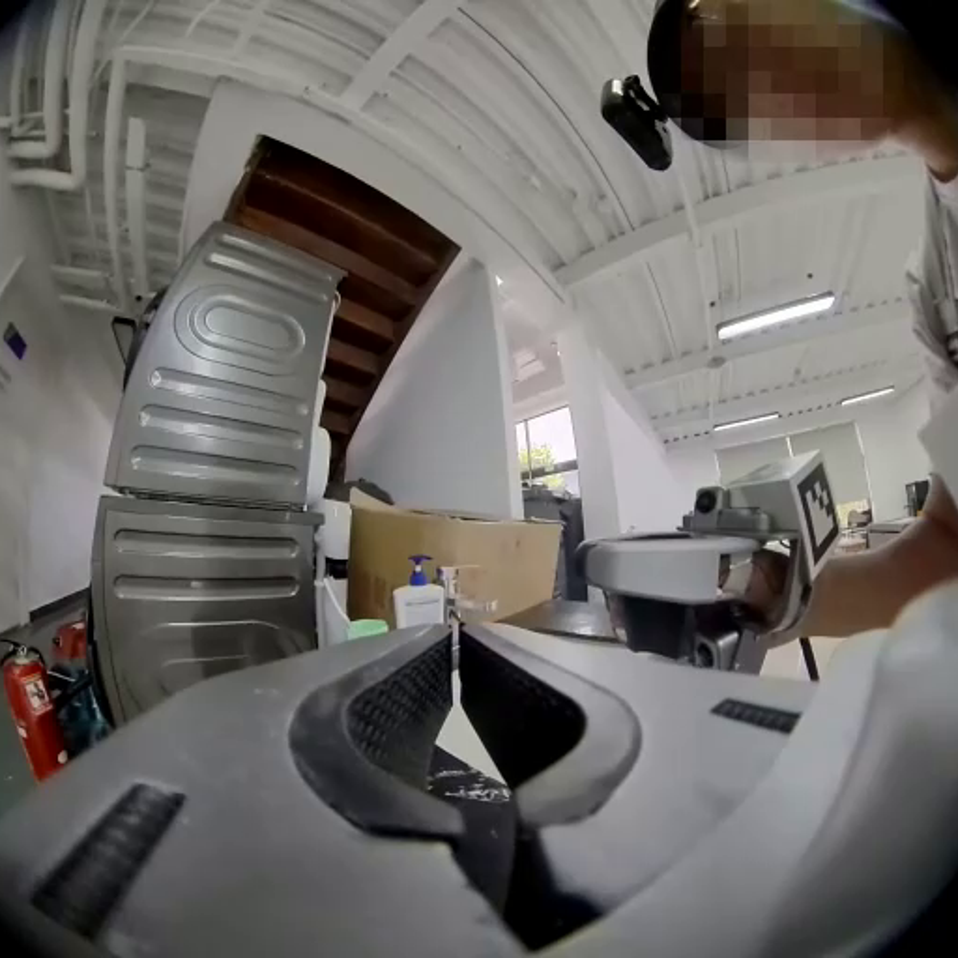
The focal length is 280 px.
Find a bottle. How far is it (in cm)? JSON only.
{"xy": [418, 599], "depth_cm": 47.0}
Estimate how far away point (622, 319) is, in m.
2.276
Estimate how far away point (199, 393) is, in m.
0.515
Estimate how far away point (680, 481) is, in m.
4.770
